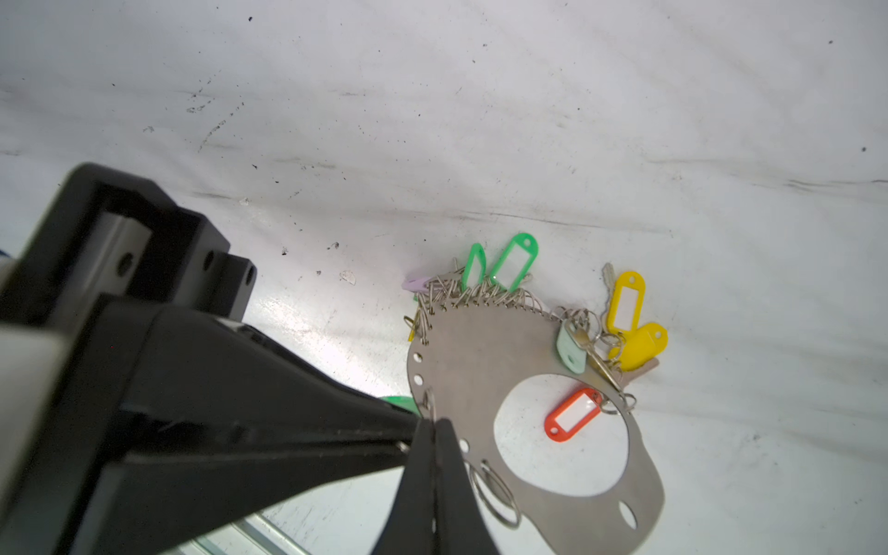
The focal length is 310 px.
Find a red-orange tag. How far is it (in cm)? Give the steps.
Location: (581, 407)
Edge pixels: (548, 436), (598, 392)
Size in the image = sqrt((598 - 548)^2 + (436 - 392)^2) = 67 px
Physical size: about 5.0 cm
Distance from the camera = focal length * physical size / size in the image = 310 * 5.0 / 67 = 23.1 cm
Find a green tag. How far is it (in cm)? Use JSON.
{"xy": [513, 264], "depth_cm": 23.5}
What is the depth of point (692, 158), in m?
0.233
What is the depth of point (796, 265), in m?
0.235
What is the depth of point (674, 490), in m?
0.239
